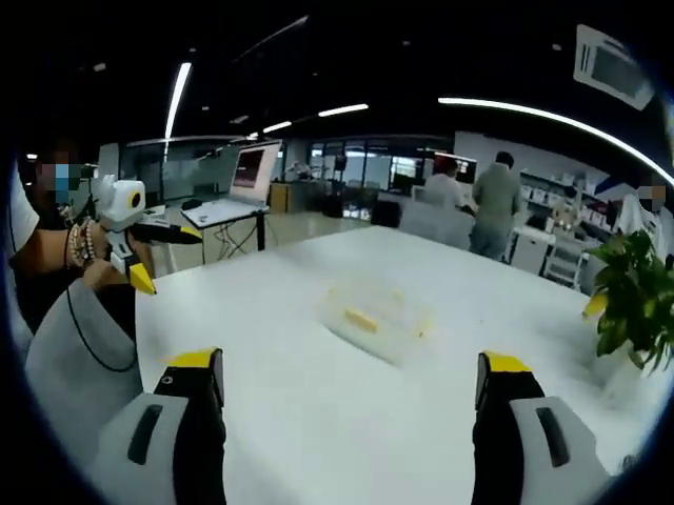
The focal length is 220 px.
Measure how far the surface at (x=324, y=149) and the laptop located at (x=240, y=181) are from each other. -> around 563.9 cm
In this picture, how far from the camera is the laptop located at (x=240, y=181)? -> around 82.0 cm
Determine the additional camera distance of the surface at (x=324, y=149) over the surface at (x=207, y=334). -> around 544.3 cm
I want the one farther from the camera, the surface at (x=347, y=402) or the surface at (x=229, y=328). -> the surface at (x=229, y=328)
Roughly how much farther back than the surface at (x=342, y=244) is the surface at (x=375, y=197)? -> around 407.8 cm
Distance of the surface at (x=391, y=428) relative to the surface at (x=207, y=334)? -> around 34.0 cm
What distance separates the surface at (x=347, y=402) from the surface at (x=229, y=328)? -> around 25.3 cm
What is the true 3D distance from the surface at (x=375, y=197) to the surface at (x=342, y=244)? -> around 433.5 cm
